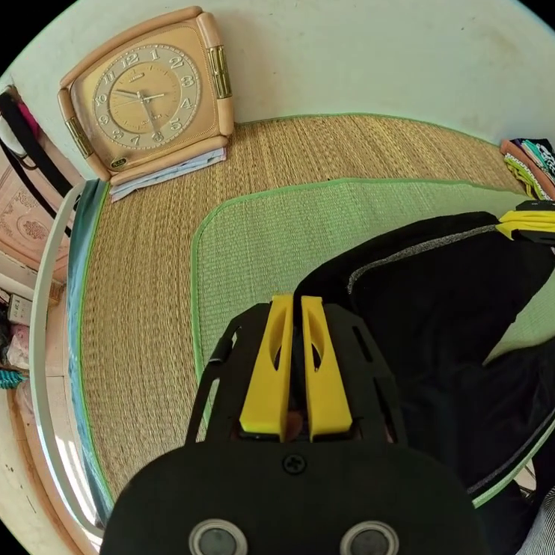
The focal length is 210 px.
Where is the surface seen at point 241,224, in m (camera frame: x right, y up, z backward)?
(-0.075, 0.113, -0.438)

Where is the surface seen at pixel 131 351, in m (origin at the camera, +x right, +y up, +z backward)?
(-0.302, -0.139, -0.355)

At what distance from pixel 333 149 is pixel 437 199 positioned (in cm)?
30.5

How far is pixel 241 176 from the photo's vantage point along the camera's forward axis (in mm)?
494

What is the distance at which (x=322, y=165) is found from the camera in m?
0.49

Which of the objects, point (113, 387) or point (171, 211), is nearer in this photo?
point (113, 387)

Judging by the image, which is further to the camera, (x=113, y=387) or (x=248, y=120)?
(x=248, y=120)

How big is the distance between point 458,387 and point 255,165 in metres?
0.66

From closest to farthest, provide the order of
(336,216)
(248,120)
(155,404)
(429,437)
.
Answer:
1. (429,437)
2. (155,404)
3. (336,216)
4. (248,120)

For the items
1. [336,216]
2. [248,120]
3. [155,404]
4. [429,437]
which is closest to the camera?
[429,437]

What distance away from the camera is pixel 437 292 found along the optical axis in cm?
33.1

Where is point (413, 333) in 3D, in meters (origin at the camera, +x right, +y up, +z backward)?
(0.239, -0.094, -0.314)

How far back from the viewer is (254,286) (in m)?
0.38

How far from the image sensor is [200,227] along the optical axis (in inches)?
17.50

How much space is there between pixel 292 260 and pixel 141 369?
0.36 meters

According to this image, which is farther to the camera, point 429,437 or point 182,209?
point 182,209

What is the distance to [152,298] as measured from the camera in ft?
1.29

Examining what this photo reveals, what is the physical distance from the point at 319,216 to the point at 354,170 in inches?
7.41

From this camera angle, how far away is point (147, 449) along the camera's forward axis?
277mm

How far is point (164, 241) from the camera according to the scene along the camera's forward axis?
44.1cm

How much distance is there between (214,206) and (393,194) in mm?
420

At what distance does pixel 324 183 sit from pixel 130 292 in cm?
49.7

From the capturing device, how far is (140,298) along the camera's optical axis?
1.306 feet
